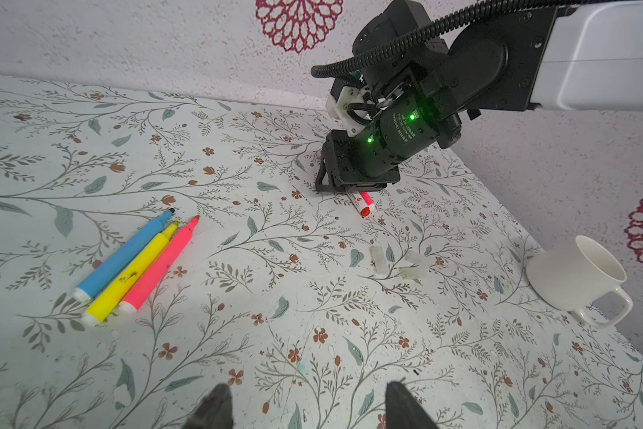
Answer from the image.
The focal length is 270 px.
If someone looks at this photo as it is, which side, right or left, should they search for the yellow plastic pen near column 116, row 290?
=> left
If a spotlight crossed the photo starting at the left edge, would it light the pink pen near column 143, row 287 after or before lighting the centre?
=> before
